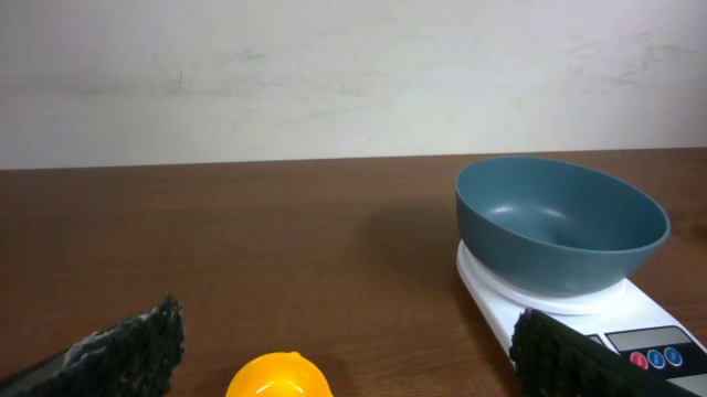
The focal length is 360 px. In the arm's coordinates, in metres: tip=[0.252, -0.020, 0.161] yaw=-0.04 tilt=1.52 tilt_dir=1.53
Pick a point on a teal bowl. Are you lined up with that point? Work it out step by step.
Teal bowl: pixel (563, 227)
Where the gripper would land if it went straight down: below the picture
Error right in the picture ≈ 0.221 m
Error up in the picture ≈ 0.248 m
Picture right, in the arm's axes = (cos(yaw), sin(yaw)) = (cos(-0.04), sin(-0.04)) = (0.999, -0.040)
Picture up, in the arm's axes = (-sin(yaw), cos(yaw)) = (0.040, 0.999)
Move = error right × picture right + error up × picture up = 0.221 × (0.999, -0.040) + 0.248 × (0.040, 0.999) = (0.231, 0.239) m
New position = tip + move = (0.252, -0.020) + (0.231, 0.239) = (0.483, 0.219) m
Length of the move = √(0.231² + 0.239²) = 0.332 m
Lined up (within 0.02 m)? 0.332 ≥ 0.02, so no
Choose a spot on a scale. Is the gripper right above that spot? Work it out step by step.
Scale: pixel (614, 314)
Where the gripper would land if it went straight down: below the picture
Error right in the picture ≈ 0.222 m
Error up in the picture ≈ 0.151 m
Picture right, in the arm's axes = (cos(yaw), sin(yaw)) = (cos(-0.04), sin(-0.04)) = (0.999, -0.040)
Picture up, in the arm's axes = (-sin(yaw), cos(yaw)) = (0.040, 0.999)
Move = error right × picture right + error up × picture up = 0.222 × (0.999, -0.040) + 0.151 × (0.040, 0.999) = (0.228, 0.142) m
New position = tip + move = (0.252, -0.020) + (0.228, 0.142) = (0.480, 0.122) m
Length of the move = √(0.228² + 0.142²) = 0.269 m
Lined up (within 0.02 m)? 0.269 ≥ 0.02, so no
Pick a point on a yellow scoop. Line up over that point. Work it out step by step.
Yellow scoop: pixel (281, 375)
Where the gripper would land if it went straight down: below the picture
Error right in the picture ≈ -0.046 m
Error up in the picture ≈ 0.086 m
Picture right, in the arm's axes = (cos(yaw), sin(yaw)) = (cos(-0.04), sin(-0.04)) = (0.999, -0.040)
Picture up, in the arm's axes = (-sin(yaw), cos(yaw)) = (0.040, 0.999)
Move = error right × picture right + error up × picture up = -0.046 × (0.999, -0.040) + 0.086 × (0.040, 0.999) = (-0.043, 0.088) m
New position = tip + move = (0.252, -0.020) + (-0.043, 0.088) = (0.209, 0.068) m
Length of the move = √((-0.043)² + 0.088²) = 0.098 m
Lined up before moving (within 0.02 m)? 0.098 ≥ 0.02, so no
